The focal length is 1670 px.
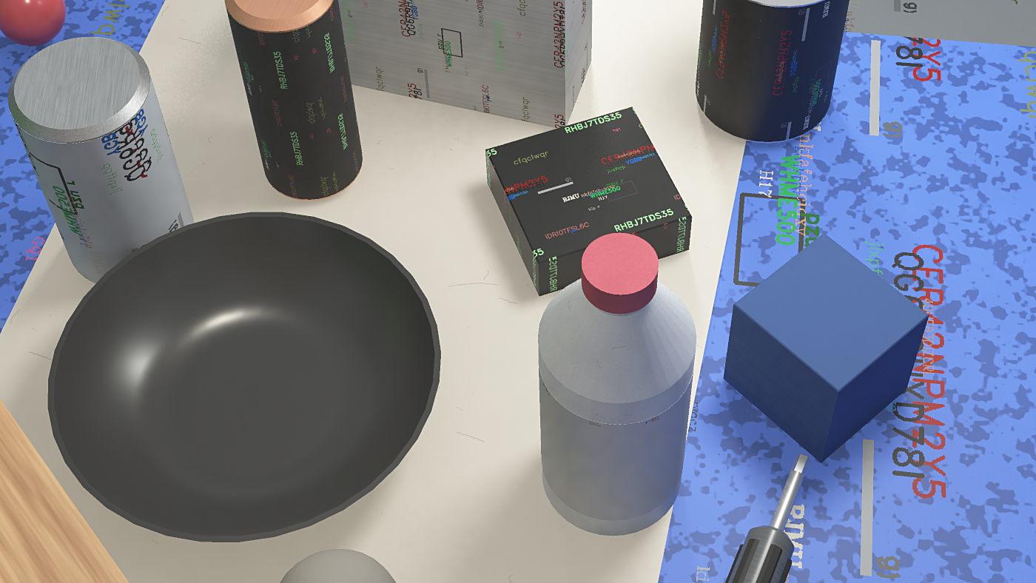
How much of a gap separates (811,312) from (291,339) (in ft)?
0.840

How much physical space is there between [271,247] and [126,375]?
0.096 m

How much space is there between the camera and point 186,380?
0.815 meters

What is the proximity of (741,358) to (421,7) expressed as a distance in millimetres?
249

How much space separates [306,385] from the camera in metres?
0.811

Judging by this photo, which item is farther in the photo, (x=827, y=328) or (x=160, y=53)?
(x=160, y=53)

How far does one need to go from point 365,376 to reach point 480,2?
7.85 inches

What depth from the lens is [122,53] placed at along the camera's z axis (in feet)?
2.563

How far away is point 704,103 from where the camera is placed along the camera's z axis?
900mm

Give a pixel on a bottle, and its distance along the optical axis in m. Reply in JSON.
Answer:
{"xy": [615, 391], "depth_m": 0.668}

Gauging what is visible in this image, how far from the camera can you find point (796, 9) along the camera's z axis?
0.813 meters

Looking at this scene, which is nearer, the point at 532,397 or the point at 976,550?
the point at 976,550

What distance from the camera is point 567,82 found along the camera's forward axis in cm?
88.1

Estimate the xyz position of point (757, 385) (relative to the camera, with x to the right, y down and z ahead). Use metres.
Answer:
(0.113, 0.044, 0.789)

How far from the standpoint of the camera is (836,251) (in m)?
0.777

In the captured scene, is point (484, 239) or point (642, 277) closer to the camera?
point (642, 277)

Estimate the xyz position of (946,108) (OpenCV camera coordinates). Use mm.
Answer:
(235, -100, 912)

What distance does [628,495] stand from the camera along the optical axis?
28.88 inches

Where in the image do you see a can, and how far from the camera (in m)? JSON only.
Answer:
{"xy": [98, 149], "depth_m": 0.763}
